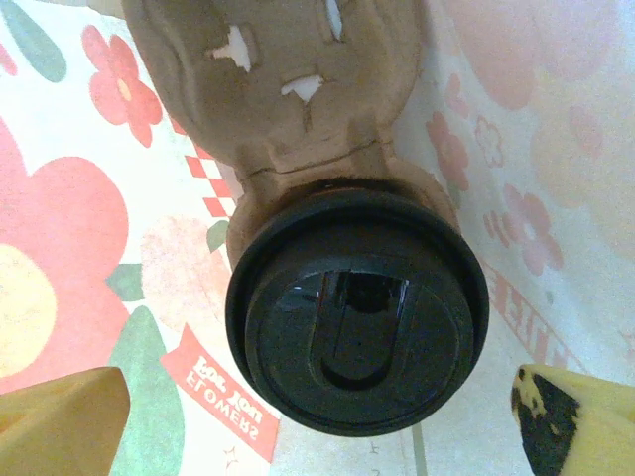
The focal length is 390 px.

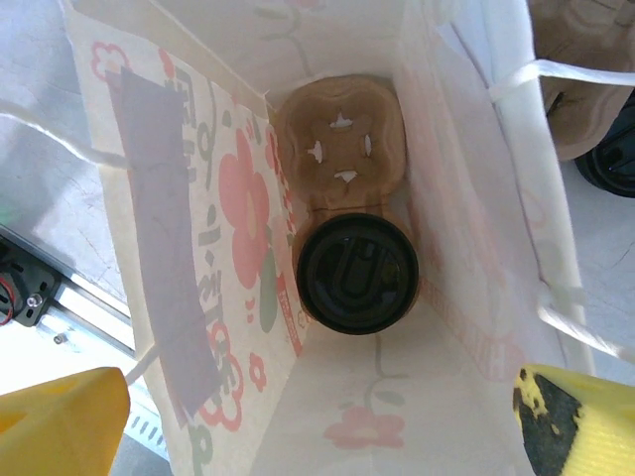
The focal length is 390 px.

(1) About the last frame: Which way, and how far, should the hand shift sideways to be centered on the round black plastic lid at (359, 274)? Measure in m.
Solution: Right: 0.030 m.
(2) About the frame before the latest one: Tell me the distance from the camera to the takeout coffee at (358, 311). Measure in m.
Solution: Approx. 0.117 m.
